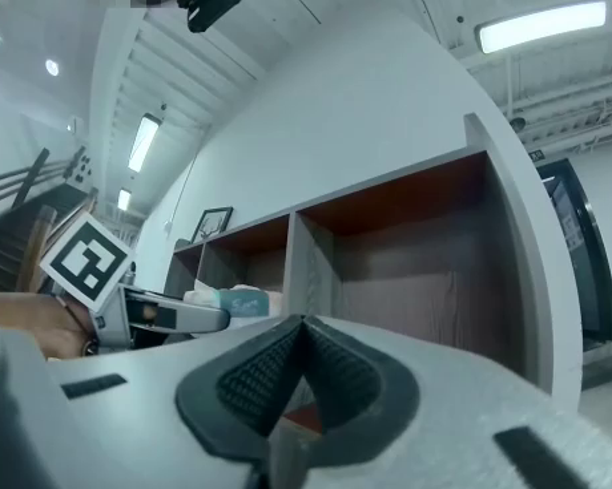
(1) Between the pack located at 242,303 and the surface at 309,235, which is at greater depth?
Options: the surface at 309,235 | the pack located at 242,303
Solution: the surface at 309,235
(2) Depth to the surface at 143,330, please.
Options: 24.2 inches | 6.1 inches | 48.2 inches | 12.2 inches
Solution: 6.1 inches
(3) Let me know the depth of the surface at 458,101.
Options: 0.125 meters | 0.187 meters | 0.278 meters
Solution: 0.278 meters
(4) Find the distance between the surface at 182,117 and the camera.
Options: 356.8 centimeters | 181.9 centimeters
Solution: 181.9 centimeters
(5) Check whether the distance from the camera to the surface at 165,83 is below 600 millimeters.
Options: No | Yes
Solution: No
